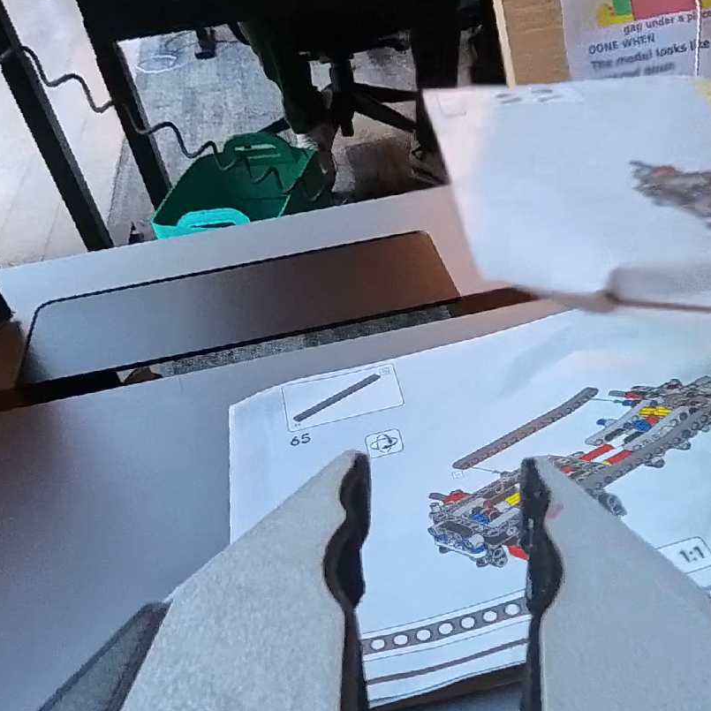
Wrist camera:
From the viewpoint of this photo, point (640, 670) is 7.3 centimeters away.
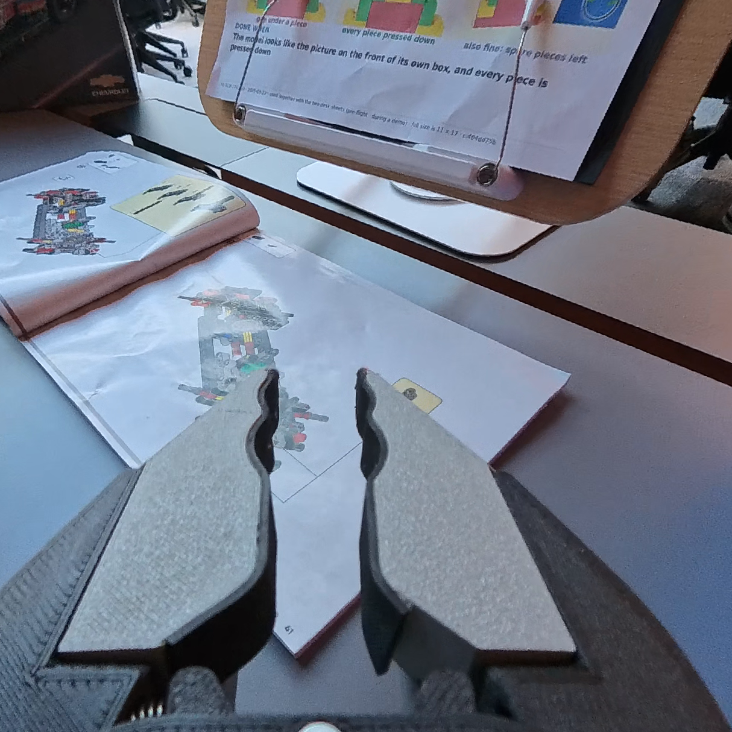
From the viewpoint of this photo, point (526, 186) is 29.9 centimeters away.
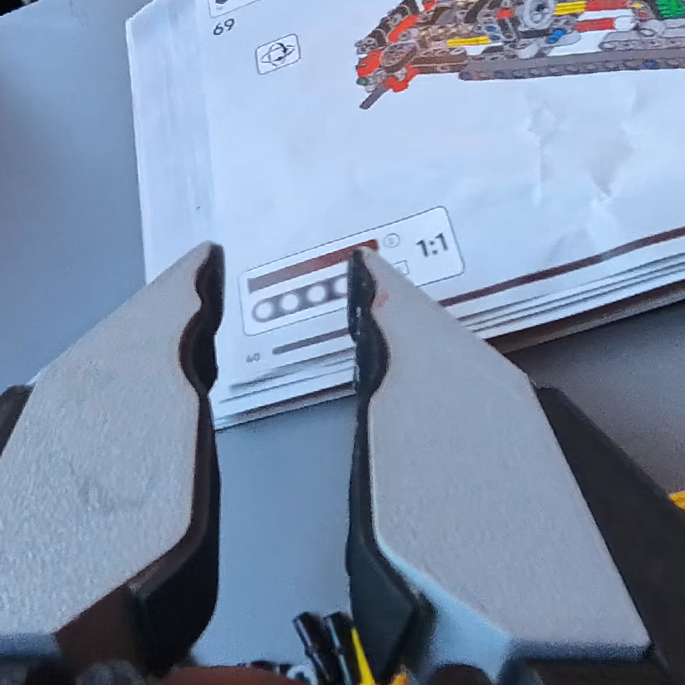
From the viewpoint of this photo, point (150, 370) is 9.5 centimeters away.
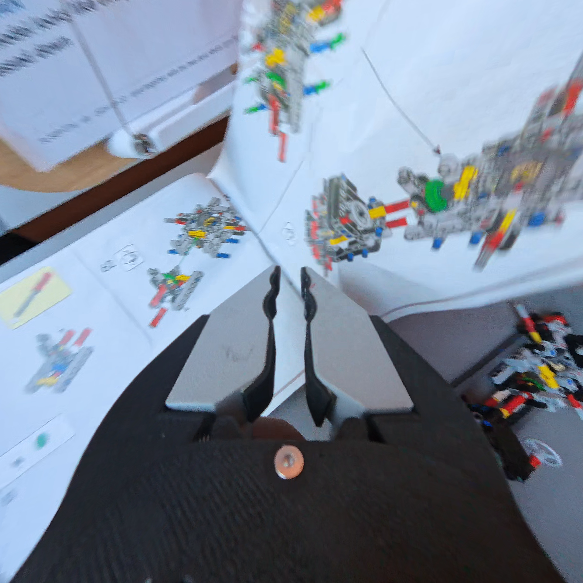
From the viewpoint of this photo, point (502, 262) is 11.9 centimeters away.
